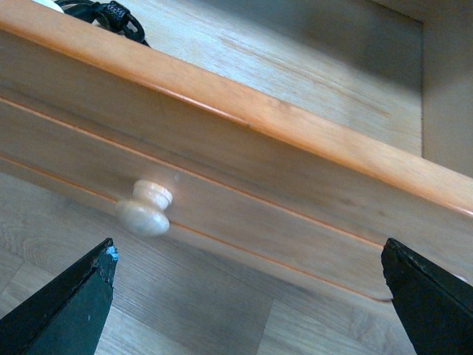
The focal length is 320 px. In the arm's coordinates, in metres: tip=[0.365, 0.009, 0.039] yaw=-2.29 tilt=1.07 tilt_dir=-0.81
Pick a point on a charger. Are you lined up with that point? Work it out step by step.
Charger: at (98, 12)
Spot straight below the gripper: (168, 337)
Error right in the image ≈ -0.082 m
Error up in the image ≈ 0.167 m
Image right, in the arm's axes = (cos(yaw), sin(yaw)) = (cos(-2.29), sin(-2.29)) = (-0.659, -0.752)
Image up, in the arm's axes = (-sin(yaw), cos(yaw)) = (0.752, -0.659)
Move = error right * image right + error up * image up = -0.082 * (-0.659, -0.752) + 0.167 * (0.752, -0.659) = (0.180, -0.048) m
Goal = tip + move = (0.365, 0.009) + (0.180, -0.048) = (0.545, -0.039) m
Length of the move = sqrt(0.180^2 + (-0.048)^2) = 0.186 m
Lined up (within 0.02 m)? 0.186 >= 0.02, so no
